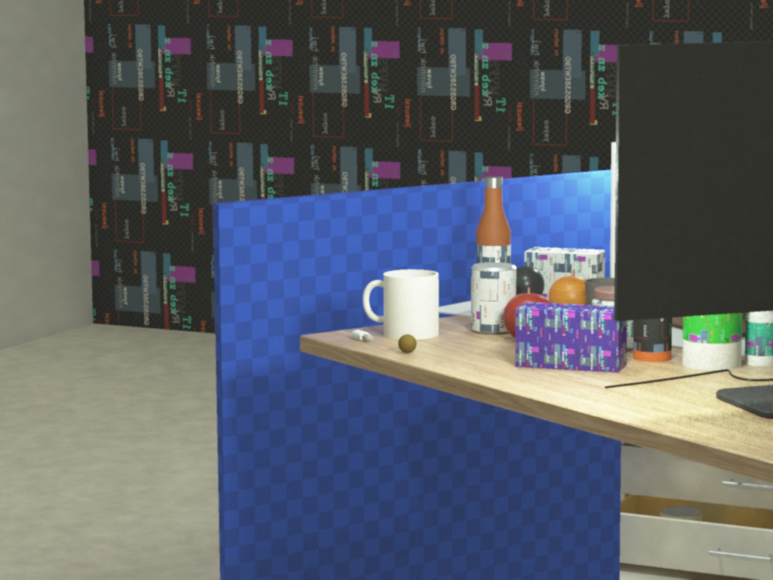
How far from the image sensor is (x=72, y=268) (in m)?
7.328

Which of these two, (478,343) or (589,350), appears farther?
(478,343)

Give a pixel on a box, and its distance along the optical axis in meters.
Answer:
(570,337), 3.249 meters

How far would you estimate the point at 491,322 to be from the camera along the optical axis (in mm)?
3548

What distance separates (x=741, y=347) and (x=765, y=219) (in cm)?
50.0

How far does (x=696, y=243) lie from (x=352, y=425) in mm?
1164

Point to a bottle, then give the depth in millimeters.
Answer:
[759, 338], 3273 millimeters

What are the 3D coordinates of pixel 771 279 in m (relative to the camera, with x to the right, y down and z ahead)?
(0.526, -0.014, 2.968)

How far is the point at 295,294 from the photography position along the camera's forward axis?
3.832 metres

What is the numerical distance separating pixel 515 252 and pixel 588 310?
861 mm

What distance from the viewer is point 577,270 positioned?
387.7cm

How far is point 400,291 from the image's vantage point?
350.8 centimetres

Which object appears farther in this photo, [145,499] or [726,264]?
[145,499]

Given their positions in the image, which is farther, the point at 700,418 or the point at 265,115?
the point at 265,115

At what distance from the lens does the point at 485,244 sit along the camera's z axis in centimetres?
373.8

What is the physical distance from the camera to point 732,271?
9.668 feet

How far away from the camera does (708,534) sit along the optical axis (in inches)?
172.86

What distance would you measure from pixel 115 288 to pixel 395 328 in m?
3.988

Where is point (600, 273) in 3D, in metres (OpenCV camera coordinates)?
(0.383, -0.030, 3.894)
